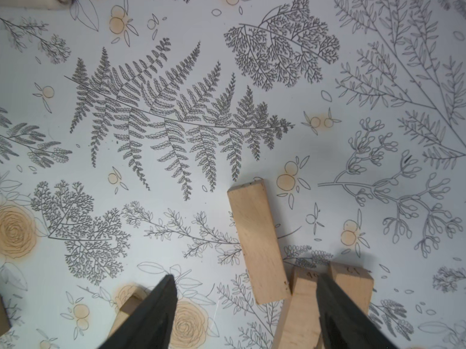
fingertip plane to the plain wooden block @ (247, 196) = 51 millimeters
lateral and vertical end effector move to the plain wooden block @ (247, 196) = right 2 millimeters, up 13 millimeters
